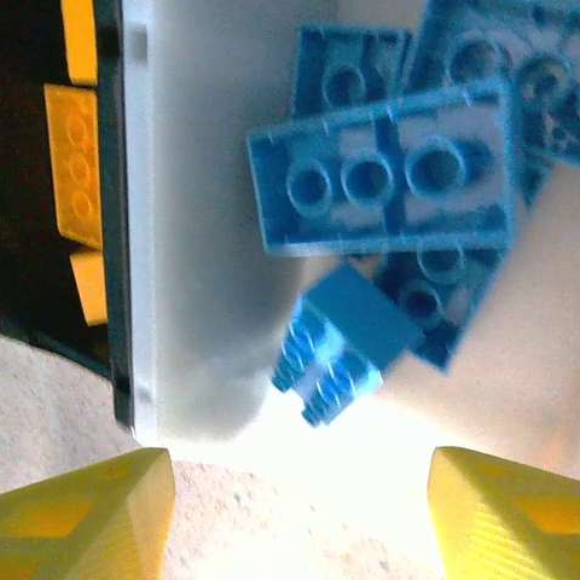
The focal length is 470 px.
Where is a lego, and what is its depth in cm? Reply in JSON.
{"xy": [348, 65], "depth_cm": 13.1}
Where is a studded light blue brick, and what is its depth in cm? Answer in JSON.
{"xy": [348, 332], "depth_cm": 12.8}
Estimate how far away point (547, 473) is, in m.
0.075
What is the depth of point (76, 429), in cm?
32.4
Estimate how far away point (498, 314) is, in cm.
15.0
